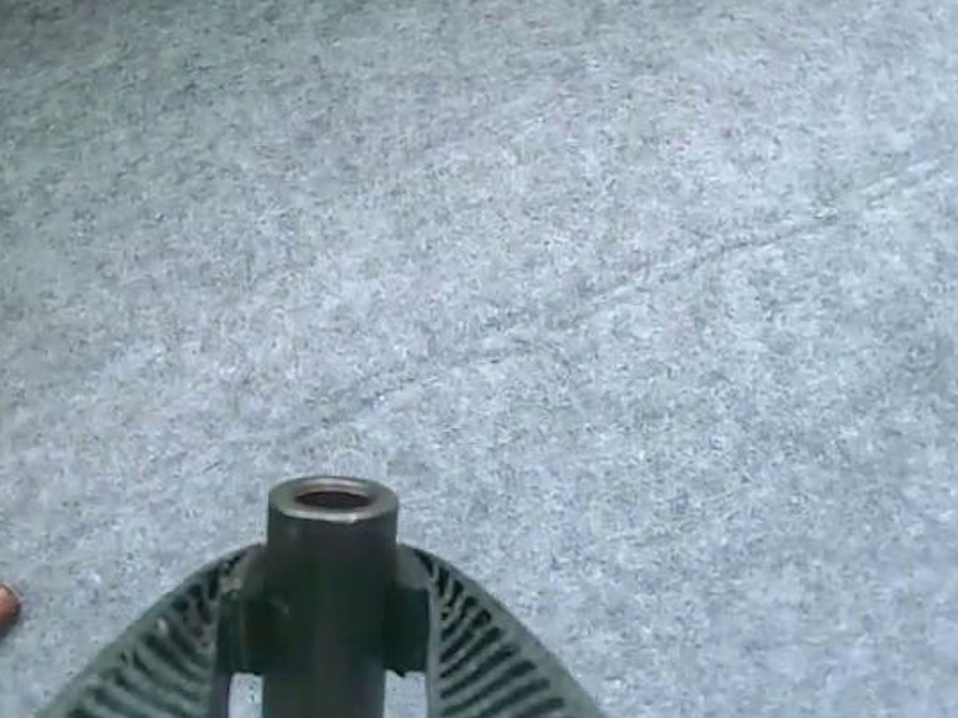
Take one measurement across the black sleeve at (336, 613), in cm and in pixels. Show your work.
Actual size ≈ 2.2 cm
Edges: (243, 607), (397, 617)
Size in the image = √((397 − 243)² + (617 − 607)²) = 154 px
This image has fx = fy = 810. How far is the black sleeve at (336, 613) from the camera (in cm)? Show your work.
Depth = focal length × actual size ÷ size in the image = 810 × 2.2 ÷ 154 = 11.6 cm
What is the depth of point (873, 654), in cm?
17.1
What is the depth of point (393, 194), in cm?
23.7
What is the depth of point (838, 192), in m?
0.220
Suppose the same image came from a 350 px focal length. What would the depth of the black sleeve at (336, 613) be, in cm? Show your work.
Depth = focal length × actual size ÷ size in the image = 350 × 2.2 ÷ 154 = 5.0 cm
